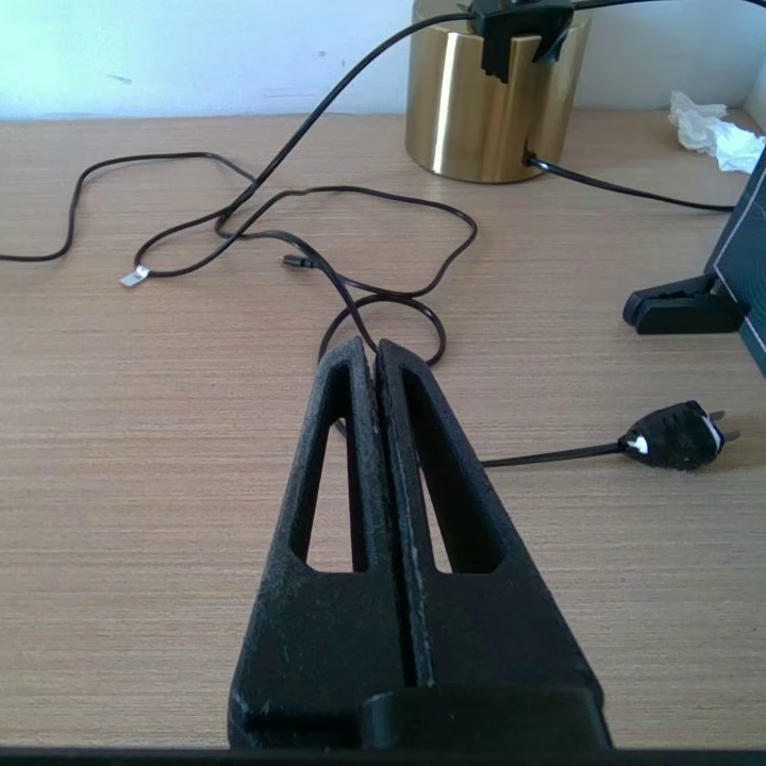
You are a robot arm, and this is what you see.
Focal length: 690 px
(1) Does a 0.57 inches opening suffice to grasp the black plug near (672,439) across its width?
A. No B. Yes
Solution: A
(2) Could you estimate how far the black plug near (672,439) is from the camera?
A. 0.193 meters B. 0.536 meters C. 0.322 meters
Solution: C
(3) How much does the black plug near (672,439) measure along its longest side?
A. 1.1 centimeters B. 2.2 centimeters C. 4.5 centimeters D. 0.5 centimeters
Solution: C
